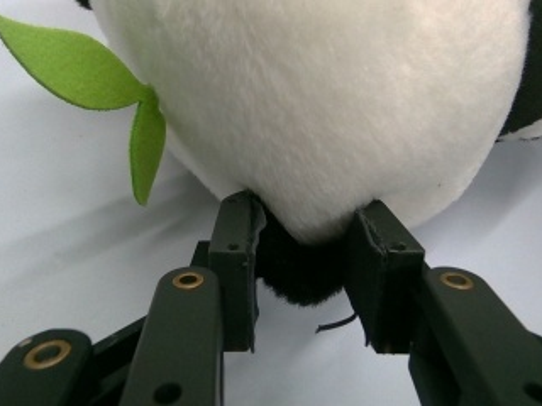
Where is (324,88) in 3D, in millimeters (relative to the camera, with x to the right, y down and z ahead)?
(14, -30, 96)

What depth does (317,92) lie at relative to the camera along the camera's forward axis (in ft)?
0.315

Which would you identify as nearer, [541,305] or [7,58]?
[7,58]

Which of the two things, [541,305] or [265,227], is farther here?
[541,305]

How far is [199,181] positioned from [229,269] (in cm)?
8.1

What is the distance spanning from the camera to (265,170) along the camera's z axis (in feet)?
0.301

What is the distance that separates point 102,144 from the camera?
0.143 meters

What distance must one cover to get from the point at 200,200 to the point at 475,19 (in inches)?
4.21

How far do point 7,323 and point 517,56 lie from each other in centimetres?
17.1

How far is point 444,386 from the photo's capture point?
66 mm

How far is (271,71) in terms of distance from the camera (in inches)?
3.16

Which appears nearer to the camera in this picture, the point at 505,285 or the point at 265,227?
the point at 265,227

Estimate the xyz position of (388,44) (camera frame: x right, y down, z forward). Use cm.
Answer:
(3.1, -4.1, 9.6)

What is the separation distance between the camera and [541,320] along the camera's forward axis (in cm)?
17.4

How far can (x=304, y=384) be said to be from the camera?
0.412 feet

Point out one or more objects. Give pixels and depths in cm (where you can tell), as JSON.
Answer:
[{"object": "panda", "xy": [332, 102], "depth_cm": 9.5}, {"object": "green felt leaf", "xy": [77, 71]}]

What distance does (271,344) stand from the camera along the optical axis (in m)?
0.128

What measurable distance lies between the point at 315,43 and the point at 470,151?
0.051m
